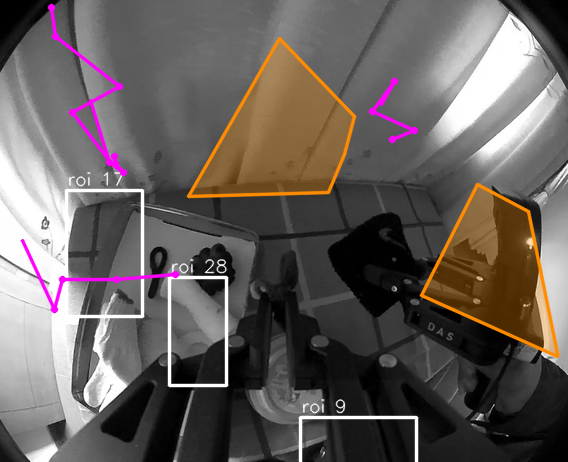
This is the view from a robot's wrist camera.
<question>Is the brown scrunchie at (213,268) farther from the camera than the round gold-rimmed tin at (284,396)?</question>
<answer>Yes.</answer>
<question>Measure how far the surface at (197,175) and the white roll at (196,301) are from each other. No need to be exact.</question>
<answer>Approx. 0.20 metres.</answer>
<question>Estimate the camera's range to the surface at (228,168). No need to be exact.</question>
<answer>Approx. 0.33 metres.</answer>
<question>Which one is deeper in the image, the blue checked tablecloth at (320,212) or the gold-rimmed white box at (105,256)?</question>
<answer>The blue checked tablecloth.</answer>
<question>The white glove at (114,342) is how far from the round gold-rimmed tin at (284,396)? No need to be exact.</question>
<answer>Approx. 0.18 metres.</answer>
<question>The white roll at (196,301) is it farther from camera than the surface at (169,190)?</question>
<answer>No.</answer>
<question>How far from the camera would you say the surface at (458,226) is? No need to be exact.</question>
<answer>Approx. 0.42 metres.</answer>
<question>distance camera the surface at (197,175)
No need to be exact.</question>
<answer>Approx. 0.32 metres.</answer>
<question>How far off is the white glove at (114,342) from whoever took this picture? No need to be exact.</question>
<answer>Approx. 0.14 metres.</answer>
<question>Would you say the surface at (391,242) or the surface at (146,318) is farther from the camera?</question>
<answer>The surface at (146,318).</answer>
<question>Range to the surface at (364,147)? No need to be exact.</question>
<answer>Approx. 0.32 metres.</answer>
